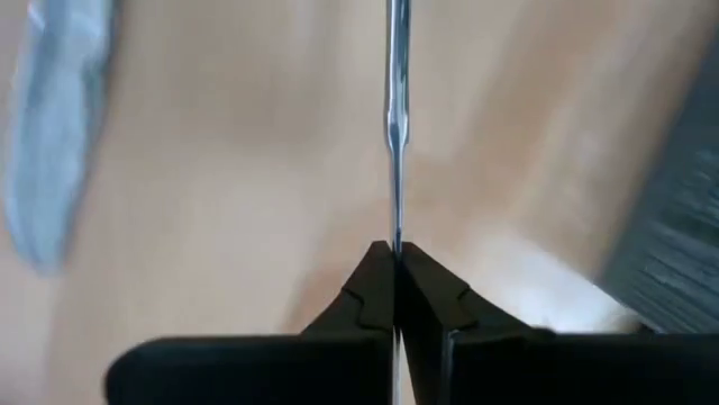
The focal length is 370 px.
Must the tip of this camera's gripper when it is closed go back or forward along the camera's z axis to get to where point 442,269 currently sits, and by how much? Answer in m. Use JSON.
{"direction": "back", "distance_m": 0.024}

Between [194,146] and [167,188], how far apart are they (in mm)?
19

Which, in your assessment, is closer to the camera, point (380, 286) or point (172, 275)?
point (380, 286)

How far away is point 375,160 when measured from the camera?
0.15m

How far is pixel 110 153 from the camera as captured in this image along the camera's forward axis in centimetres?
12.2

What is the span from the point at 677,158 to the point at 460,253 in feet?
0.45

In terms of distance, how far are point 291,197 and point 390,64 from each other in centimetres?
6.5

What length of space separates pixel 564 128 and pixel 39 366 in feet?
0.83

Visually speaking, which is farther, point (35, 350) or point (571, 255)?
point (571, 255)

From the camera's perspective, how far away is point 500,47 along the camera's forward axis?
0.498 ft

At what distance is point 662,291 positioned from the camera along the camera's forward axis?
21.2 cm

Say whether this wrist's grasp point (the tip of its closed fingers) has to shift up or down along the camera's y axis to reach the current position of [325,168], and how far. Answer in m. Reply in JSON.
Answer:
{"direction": "up", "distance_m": 0.032}

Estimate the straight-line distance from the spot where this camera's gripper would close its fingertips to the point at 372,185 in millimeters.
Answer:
57

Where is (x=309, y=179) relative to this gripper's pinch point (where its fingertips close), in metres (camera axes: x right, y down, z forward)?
(-0.031, -0.028, 0.040)

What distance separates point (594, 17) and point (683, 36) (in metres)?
0.06

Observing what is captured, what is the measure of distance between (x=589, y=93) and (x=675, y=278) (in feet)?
0.40

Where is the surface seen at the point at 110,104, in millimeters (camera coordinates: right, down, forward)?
(-79, -31, 116)

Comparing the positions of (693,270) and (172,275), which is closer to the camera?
(172,275)

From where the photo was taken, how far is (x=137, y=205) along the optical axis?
0.13 meters

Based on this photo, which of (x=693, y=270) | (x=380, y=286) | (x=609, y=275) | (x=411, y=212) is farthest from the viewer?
(x=609, y=275)

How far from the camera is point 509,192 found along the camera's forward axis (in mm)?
187

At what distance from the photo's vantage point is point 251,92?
128mm

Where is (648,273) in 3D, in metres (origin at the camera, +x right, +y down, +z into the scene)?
(0.175, 0.043, 0.219)

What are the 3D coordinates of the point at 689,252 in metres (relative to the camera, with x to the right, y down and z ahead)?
(0.182, 0.027, 0.199)

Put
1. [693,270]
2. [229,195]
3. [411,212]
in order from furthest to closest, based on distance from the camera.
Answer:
1. [693,270]
2. [411,212]
3. [229,195]

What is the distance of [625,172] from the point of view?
21.0 centimetres

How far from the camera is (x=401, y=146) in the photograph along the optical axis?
0.16 meters
